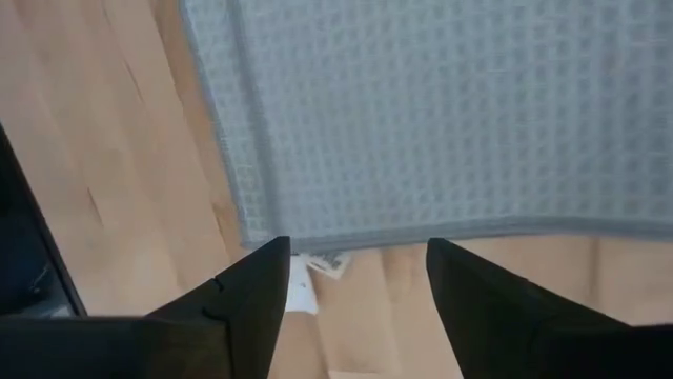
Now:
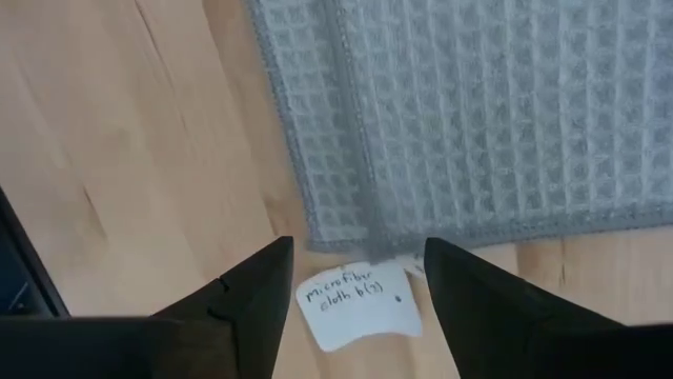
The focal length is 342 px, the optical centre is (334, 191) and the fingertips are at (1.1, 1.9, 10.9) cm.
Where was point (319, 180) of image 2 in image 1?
[247, 198]
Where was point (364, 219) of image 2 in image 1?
[274, 225]
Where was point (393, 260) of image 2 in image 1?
[298, 256]
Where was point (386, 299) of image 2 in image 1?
[294, 285]
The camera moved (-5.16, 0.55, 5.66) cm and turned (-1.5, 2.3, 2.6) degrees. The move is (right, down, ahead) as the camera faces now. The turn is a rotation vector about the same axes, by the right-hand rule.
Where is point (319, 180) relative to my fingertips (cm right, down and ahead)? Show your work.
Match in image 1: (247, 198)
Lens distortion: small
Without the rotation = (247, 198) rotated by (1.5, -2.3, -2.6) degrees = (232, 193)
Parallax in x = 232 - 319 = -87 px
Pixels from centre = 232 - 334 = -102 px
Depth = (focal length * move right - pixels from centre * move ahead) / parallax = (342 * (-5.16) - (-102) * 5.66) / (-87) = (-1764.72 - (-577.32)) / (-87) = -1187.4 / (-87) = 13.6 cm
Right of the camera = (x - centre x) * depth / focal length = (319 - 334) * 13.6 / 342 = -0.6 cm
Down from the camera = (y - centre y) * depth / focal length = (180 - 191) * 13.6 / 342 = -0.4 cm
Offset = (right, down, depth) - fingertips = (-0.6, -0.4, 13.6) - (1.1, 1.9, 10.9) = (-1.7, -2.3, 2.7) cm
If I closed now, would that point be between the fingertips? no
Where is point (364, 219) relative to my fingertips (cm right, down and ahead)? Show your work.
Match in image 1: (274, 225)
Lens distortion: small
Without the rotation = (274, 225) rotated by (1.5, -2.3, -2.6) degrees = (261, 219)
Parallax in x = 261 - 364 = -103 px
Pixels from centre = 261 - 334 = -73 px
Depth = (focal length * move right - pixels from centre * move ahead) / parallax = (342 * (-5.16) - (-73) * 5.66) / (-103) = (-1764.72 - (-413.18)) / (-103) = -1351.54 / (-103) = 13.1 cm
Right of the camera = (x - centre x) * depth / focal length = (364 - 334) * 13.1 / 342 = 1.1 cm
Down from the camera = (y - centre y) * depth / focal length = (219 - 191) * 13.1 / 342 = 1.1 cm
Offset = (right, down, depth) - fingertips = (1.1, 1.1, 13.1) - (1.1, 1.9, 10.9) = (0.0, -0.8, 2.2) cm
If I closed now, would that point be between the fingertips? no
